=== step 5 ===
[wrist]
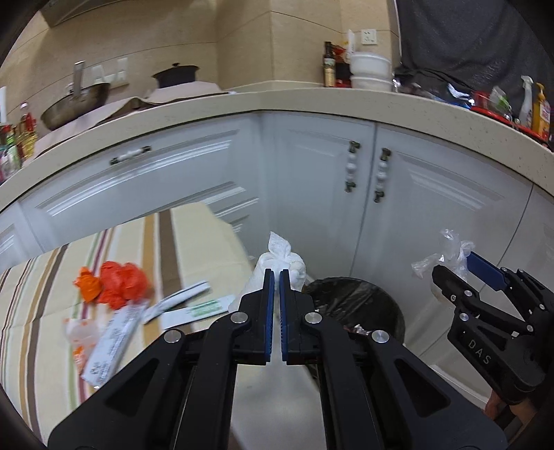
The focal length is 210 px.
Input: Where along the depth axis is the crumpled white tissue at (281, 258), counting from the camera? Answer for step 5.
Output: 14.4cm.
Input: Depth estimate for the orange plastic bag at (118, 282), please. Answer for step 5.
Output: 19.1cm.
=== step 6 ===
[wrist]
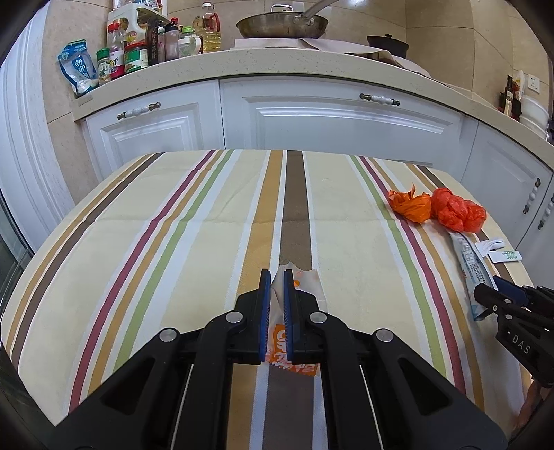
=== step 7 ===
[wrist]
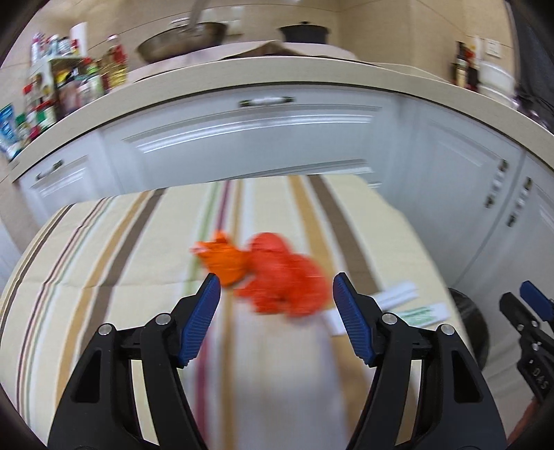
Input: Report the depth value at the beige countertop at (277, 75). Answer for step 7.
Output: 36.8cm.
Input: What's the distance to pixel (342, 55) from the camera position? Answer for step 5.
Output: 66.7cm.
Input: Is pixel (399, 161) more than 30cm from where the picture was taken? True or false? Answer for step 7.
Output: True.
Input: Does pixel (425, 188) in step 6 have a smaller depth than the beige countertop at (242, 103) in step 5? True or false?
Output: True.
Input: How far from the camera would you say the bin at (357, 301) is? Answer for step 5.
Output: 50.0cm.
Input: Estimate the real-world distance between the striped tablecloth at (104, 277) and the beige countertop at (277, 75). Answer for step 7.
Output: 46.6cm.
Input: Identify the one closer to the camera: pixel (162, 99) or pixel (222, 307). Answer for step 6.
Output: Pixel (222, 307).
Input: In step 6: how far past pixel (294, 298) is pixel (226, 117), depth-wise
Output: 35.6cm.
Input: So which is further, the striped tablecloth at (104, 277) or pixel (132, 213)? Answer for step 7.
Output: Pixel (132, 213).
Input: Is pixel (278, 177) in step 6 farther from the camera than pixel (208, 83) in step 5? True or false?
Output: False.
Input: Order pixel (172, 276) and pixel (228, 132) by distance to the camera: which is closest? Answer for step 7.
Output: Pixel (172, 276).
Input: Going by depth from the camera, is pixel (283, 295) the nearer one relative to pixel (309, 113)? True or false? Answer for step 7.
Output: True.
